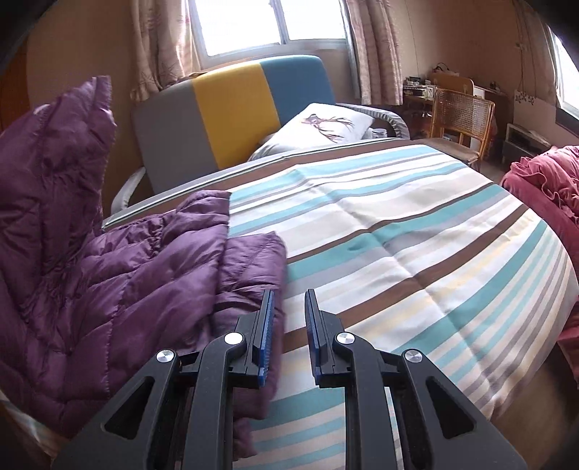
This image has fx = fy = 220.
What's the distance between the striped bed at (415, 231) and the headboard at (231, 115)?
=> It comes to 1086 mm.
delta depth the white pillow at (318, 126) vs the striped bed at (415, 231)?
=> Approximately 549 mm.
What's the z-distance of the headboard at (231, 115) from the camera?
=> Around 997 mm.
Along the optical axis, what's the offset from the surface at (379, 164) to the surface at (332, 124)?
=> 394 mm more distance.
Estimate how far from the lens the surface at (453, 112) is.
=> Its depth is about 948 mm.
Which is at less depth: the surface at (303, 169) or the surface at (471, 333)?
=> Going with the surface at (471, 333).
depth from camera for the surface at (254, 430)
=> Approximately 111 mm.
